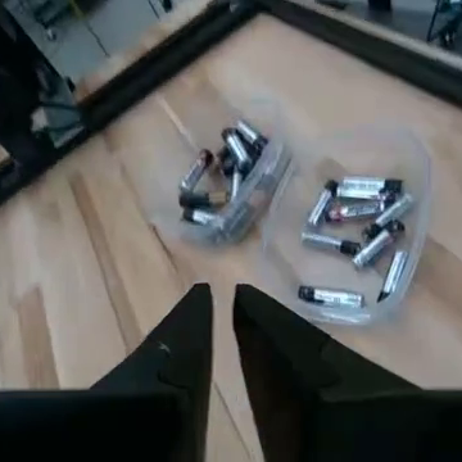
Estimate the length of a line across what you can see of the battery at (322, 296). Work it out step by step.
Actual span ≈ 4.4 cm
Opposite edges: (297, 293), (363, 302)
Apparent span = √((363 − 297)² + (302 − 293)²) = 67 px
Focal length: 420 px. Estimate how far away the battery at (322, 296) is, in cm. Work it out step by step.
Distance from the camera = focal length × actual span ÷ apparent span = 420 × 4.4 ÷ 67 = 27.6 cm
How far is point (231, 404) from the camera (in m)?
0.28
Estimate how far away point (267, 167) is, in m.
0.36
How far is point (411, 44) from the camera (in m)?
0.38
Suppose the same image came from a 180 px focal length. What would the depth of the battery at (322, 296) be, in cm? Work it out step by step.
Distance from the camera = focal length × actual span ÷ apparent span = 180 × 4.4 ÷ 67 = 11.8 cm
